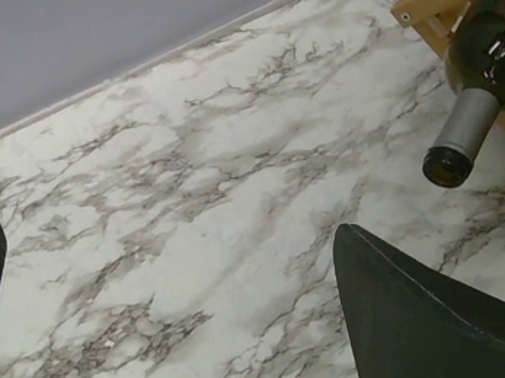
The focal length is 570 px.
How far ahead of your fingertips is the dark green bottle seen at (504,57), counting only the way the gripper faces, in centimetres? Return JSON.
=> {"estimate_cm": 22.4}
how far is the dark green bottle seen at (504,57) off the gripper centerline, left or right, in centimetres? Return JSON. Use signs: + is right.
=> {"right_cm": 21.9}
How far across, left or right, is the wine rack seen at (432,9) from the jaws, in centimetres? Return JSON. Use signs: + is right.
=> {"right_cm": 18.9}
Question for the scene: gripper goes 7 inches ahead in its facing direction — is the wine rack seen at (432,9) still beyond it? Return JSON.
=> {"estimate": true}
